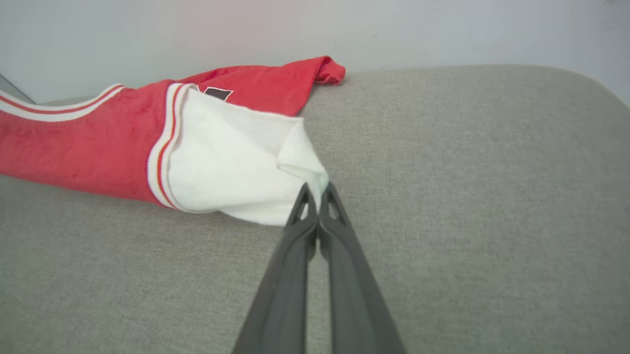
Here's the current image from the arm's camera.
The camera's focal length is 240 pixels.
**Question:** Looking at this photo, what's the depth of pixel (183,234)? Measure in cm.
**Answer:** 19 cm

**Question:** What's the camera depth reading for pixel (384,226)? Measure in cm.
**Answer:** 17 cm

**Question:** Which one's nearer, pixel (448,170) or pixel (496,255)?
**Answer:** pixel (496,255)

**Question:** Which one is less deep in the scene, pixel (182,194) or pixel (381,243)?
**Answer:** pixel (182,194)

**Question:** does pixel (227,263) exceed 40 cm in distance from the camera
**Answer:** no

